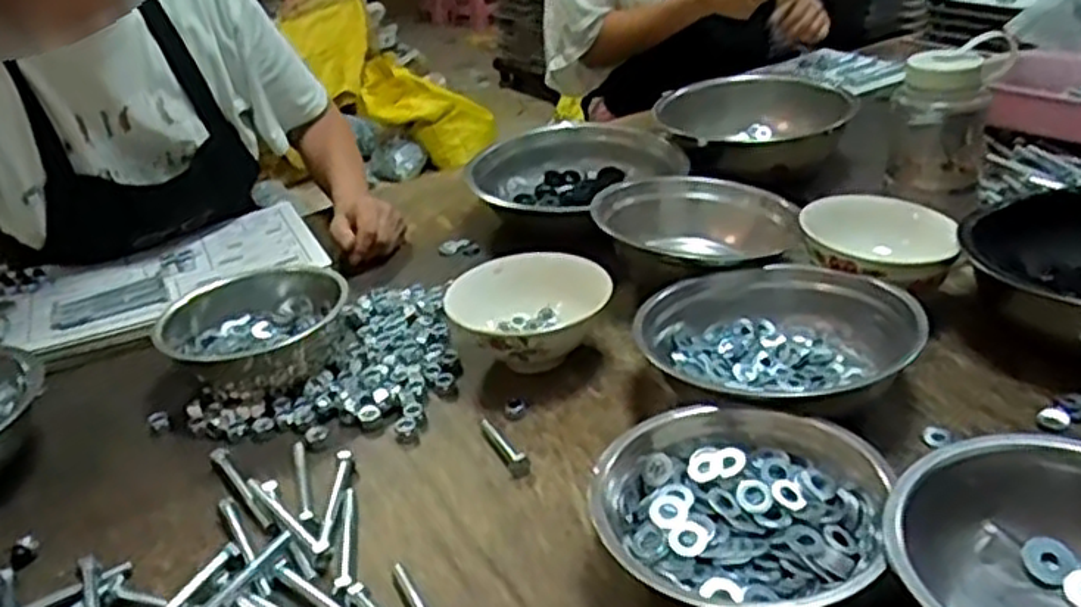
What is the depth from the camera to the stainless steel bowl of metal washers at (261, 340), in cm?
81.7
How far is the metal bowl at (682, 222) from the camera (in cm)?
90.1
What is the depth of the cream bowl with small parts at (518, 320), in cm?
78.9
